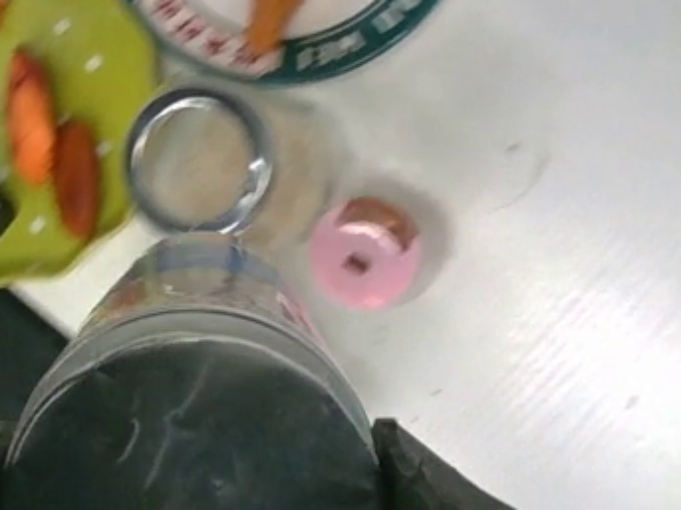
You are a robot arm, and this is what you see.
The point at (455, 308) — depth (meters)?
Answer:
It's roughly 0.466 meters from the lens.
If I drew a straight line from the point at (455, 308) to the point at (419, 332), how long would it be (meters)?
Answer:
Around 0.022 meters.
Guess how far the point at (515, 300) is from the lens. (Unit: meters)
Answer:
It's 0.461 meters away.
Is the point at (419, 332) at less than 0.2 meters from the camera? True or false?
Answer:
False.
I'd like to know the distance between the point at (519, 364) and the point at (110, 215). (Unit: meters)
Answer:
Straight line: 0.237 meters.
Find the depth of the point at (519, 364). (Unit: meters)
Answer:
Its depth is about 0.463 meters.
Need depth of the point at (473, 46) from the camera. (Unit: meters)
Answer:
0.457 meters, roughly.
